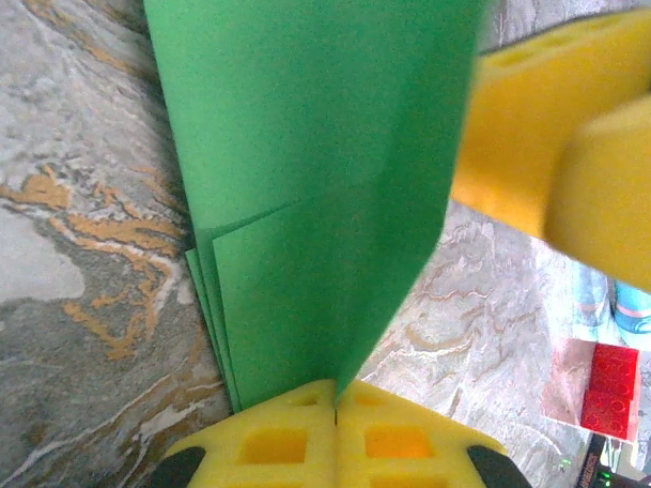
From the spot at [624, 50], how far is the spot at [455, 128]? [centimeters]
approx 3.9 centimeters

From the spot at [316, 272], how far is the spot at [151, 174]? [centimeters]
approx 3.9 centimeters

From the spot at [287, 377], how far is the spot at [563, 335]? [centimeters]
approx 26.3 centimeters

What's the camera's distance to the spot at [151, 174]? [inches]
2.6 inches.

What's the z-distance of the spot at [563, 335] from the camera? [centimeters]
That's 28.4 centimeters.

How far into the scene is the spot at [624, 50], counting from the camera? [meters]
Roughly 0.083 meters from the viewpoint.

